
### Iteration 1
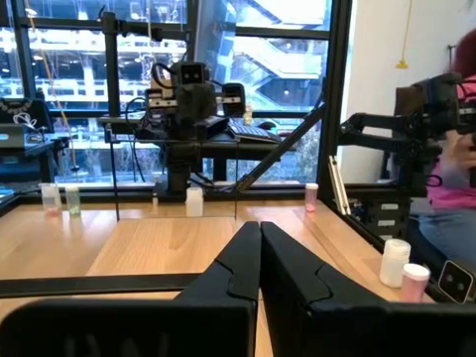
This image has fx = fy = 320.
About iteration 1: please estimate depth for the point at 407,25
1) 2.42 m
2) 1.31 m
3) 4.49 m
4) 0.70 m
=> 1

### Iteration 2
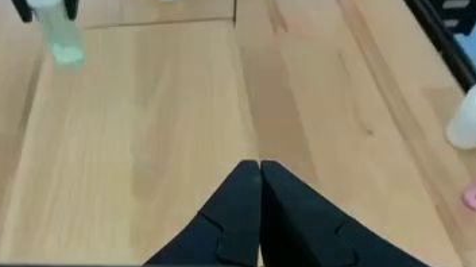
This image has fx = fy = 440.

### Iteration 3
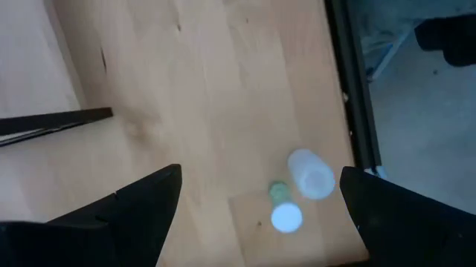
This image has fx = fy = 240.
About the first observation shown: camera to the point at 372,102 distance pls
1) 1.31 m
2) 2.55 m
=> 2
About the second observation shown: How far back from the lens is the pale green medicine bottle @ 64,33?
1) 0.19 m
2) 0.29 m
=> 2

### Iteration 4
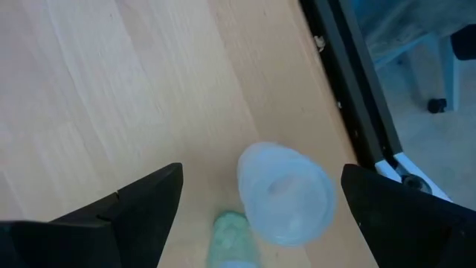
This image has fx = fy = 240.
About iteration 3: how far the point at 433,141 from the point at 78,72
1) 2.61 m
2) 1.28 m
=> 2
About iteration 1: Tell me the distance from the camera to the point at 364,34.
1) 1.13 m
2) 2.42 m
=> 2

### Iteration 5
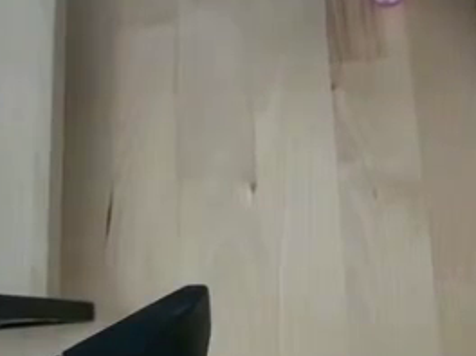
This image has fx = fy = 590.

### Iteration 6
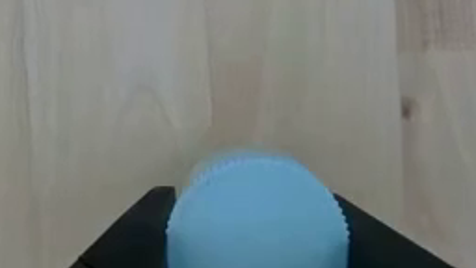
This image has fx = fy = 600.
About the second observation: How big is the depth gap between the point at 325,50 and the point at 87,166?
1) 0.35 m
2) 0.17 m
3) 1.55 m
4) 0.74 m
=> 2
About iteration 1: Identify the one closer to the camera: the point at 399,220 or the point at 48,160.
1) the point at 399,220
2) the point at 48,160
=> 1
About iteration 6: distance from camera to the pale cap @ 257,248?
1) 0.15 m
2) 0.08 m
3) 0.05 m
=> 2
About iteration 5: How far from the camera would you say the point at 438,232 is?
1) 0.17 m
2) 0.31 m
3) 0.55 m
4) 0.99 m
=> 2
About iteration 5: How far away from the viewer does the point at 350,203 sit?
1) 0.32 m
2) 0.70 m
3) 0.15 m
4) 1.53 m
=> 1
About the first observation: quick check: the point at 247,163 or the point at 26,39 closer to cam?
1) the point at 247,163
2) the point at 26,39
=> 1
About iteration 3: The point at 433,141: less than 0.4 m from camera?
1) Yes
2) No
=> 2
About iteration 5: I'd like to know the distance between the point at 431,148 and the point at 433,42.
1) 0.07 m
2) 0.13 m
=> 1
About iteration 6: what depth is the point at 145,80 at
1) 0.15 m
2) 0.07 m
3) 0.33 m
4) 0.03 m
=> 1
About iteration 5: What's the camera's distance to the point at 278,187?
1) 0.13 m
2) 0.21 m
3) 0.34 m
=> 3
